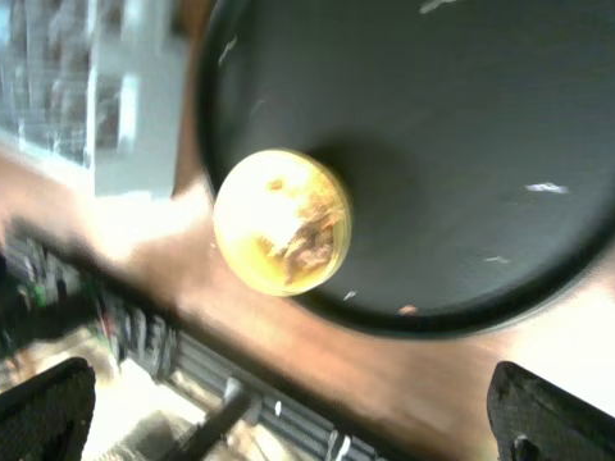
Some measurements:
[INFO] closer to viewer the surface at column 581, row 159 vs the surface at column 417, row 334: the surface at column 581, row 159
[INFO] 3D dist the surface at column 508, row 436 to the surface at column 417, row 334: 275mm
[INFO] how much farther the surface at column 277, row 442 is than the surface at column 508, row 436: 376mm
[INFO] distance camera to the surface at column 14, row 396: 70mm
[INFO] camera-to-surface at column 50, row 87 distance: 475mm
